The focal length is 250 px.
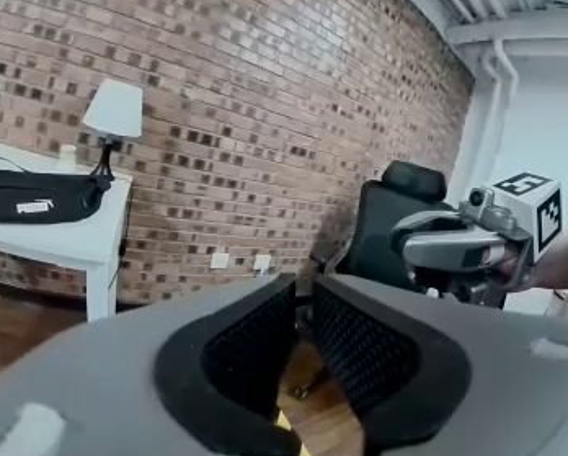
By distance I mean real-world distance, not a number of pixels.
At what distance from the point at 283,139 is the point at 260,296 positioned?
1211 millimetres

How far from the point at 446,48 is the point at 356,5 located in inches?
46.51

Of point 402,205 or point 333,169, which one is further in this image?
point 333,169

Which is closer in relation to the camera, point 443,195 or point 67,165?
point 67,165

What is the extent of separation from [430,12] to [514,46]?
78.9cm

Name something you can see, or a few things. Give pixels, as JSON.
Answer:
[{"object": "bag", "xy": [10, 188]}]

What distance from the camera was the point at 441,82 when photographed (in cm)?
166.0

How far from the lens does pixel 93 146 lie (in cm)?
83.5

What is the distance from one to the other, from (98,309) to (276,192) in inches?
38.40

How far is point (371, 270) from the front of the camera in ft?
4.274

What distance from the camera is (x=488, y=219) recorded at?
0.712ft

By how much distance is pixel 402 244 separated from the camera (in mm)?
216

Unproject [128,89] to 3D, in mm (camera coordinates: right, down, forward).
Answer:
(-551, -442, 678)

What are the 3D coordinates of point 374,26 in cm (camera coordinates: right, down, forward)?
(57.6, -122.6, 113.7)

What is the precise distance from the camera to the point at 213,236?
1.275 meters

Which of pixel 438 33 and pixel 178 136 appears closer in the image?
pixel 178 136

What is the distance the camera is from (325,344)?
0.112 meters

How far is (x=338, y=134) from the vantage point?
1.364m
